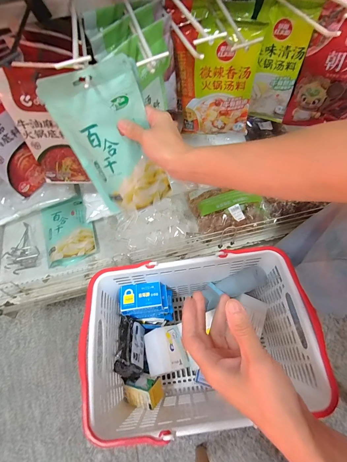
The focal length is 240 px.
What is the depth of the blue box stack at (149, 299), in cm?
60.7
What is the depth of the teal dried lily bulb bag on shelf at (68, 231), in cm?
64.6
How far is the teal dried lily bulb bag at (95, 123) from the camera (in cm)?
38.9
